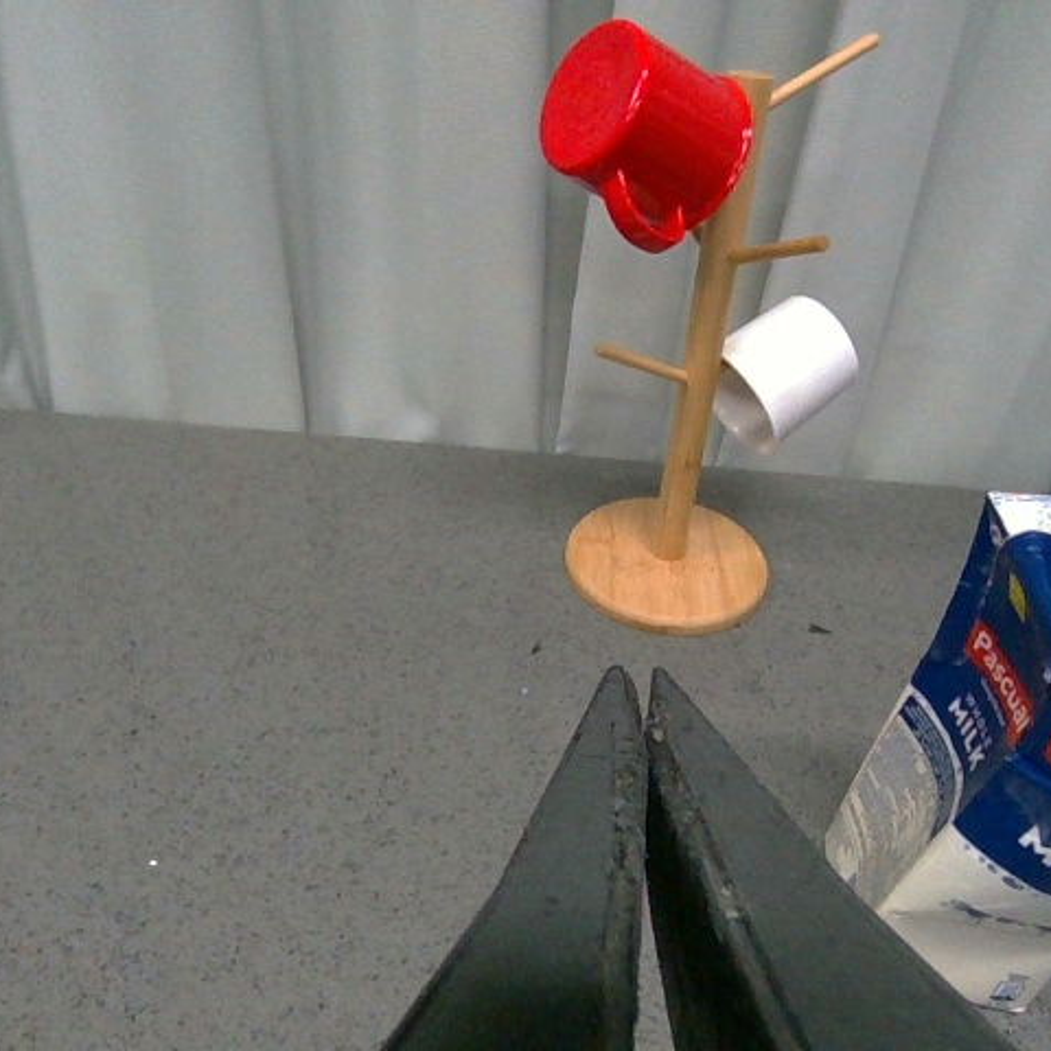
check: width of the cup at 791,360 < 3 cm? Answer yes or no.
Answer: No.
